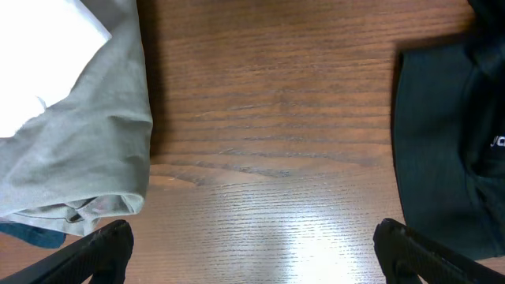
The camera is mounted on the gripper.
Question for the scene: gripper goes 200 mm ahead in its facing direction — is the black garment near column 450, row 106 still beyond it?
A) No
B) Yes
A
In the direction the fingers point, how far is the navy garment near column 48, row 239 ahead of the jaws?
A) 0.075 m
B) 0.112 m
B
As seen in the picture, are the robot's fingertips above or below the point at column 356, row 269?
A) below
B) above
B
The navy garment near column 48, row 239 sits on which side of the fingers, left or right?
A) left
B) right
A
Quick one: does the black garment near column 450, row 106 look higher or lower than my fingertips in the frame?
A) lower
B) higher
B
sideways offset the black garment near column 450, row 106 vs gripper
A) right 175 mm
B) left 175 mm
A
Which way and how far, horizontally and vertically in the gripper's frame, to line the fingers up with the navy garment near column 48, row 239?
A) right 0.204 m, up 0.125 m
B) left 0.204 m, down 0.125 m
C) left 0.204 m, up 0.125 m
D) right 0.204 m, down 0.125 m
B
